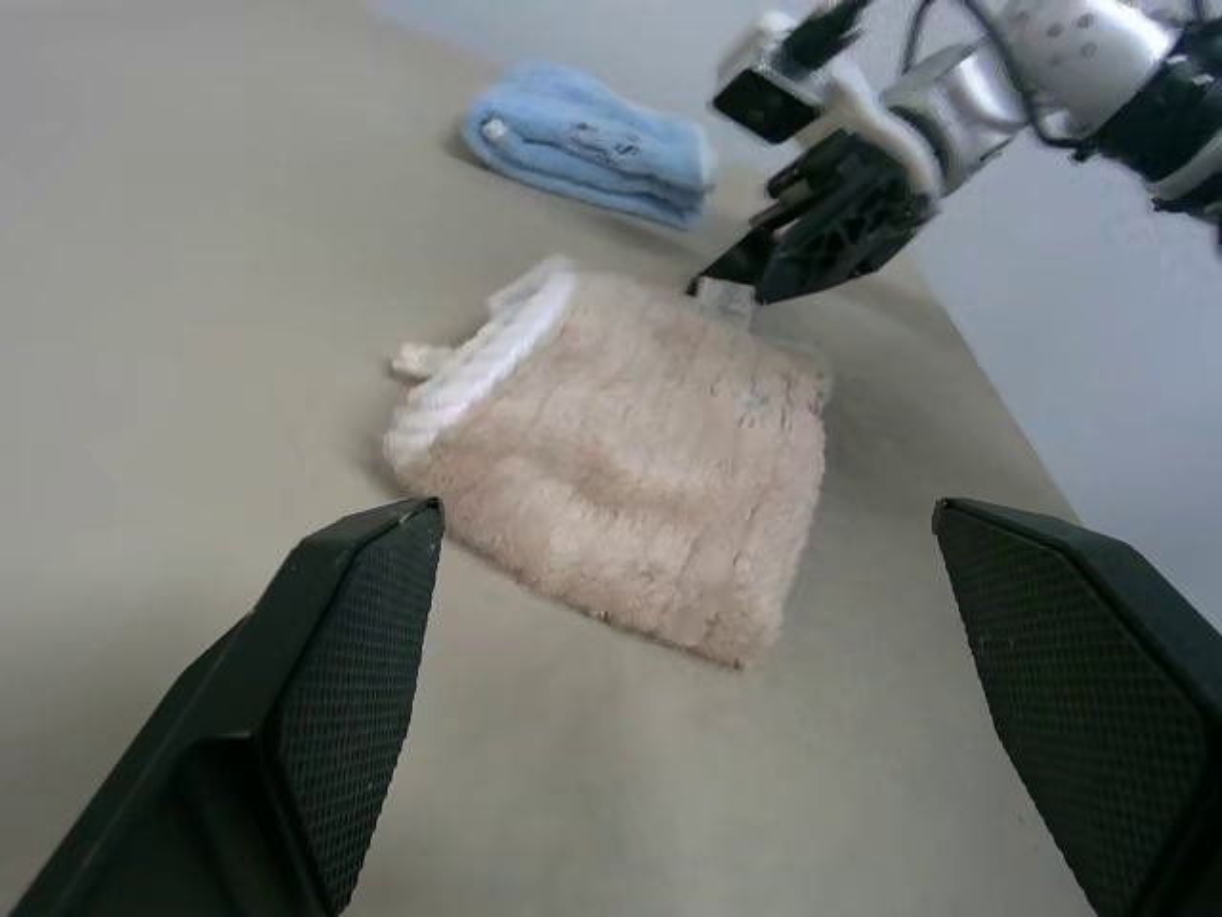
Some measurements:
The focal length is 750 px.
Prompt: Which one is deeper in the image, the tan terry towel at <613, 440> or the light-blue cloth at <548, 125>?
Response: The light-blue cloth

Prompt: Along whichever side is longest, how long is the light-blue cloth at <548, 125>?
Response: 13.2 cm

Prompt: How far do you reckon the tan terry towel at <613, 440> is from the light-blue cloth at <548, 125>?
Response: 26.1 cm

